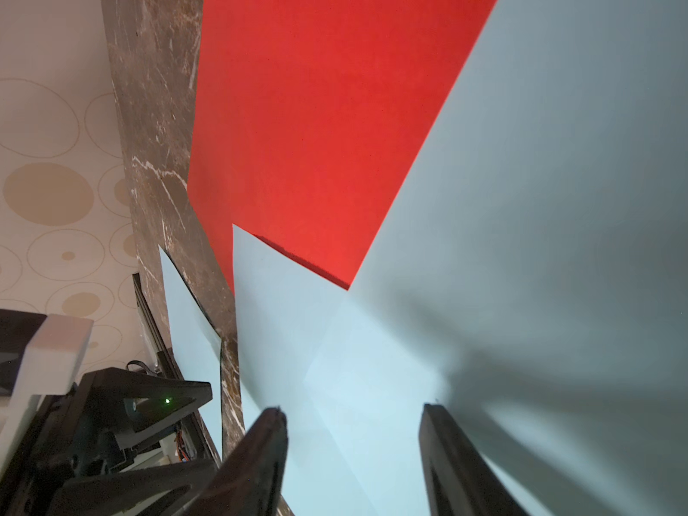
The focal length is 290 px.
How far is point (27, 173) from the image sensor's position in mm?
472

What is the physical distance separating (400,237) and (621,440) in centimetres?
7.2

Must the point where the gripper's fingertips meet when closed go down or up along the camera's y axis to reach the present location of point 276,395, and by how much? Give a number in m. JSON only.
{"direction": "down", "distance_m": 0.038}

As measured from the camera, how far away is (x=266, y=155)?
0.505 ft

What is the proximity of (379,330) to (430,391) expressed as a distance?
27 mm

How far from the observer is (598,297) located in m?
0.063

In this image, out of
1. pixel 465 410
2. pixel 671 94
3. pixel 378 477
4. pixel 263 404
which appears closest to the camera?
pixel 671 94

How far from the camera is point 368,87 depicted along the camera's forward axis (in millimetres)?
98

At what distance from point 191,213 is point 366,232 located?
0.707 ft

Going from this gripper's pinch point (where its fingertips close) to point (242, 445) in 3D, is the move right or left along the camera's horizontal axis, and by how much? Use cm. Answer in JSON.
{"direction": "left", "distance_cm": 2.9}

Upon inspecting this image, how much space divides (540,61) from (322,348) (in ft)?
0.432

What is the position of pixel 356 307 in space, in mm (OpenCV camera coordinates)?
(5, 20, 123)

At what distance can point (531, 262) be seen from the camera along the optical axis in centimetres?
7.1

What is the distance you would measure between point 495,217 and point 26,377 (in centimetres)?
21.9

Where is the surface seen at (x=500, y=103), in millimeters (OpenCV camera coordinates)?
(39, -36, 70)

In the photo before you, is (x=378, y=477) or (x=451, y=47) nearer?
(x=451, y=47)

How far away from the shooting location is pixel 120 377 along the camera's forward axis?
21.6cm

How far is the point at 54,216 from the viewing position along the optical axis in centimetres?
51.8

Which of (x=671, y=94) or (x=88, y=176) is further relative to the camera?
(x=88, y=176)

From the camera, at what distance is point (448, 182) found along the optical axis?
83 millimetres

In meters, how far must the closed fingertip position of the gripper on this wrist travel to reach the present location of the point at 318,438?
0.089

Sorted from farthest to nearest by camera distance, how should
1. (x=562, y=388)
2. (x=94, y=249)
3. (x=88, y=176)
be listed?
1. (x=94, y=249)
2. (x=88, y=176)
3. (x=562, y=388)

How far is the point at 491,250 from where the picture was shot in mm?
78

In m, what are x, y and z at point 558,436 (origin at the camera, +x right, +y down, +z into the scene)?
(0.056, 0.043, 0.074)

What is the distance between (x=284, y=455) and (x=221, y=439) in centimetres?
29.9

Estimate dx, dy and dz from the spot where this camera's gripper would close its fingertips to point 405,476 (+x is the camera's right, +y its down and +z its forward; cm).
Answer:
(2.2, 3.5, 2.4)
